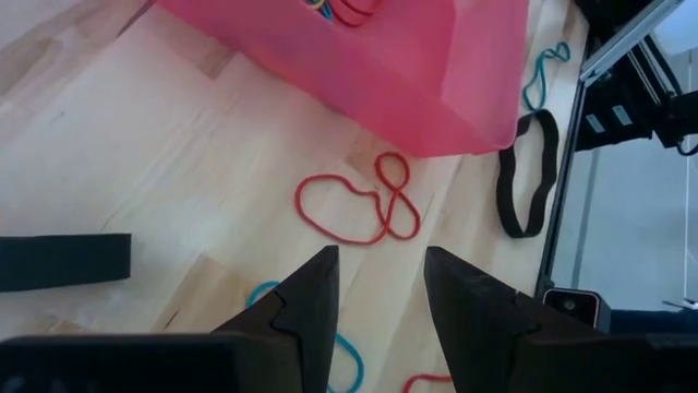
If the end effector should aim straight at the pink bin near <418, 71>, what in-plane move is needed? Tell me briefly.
About 4.2 cm right and 5.6 cm up.
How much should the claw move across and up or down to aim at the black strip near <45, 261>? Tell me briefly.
You'd go 12.3 cm left and 1.0 cm down.
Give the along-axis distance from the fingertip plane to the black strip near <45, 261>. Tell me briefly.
That'd be 1.6 cm.
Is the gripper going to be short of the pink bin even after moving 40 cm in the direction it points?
no
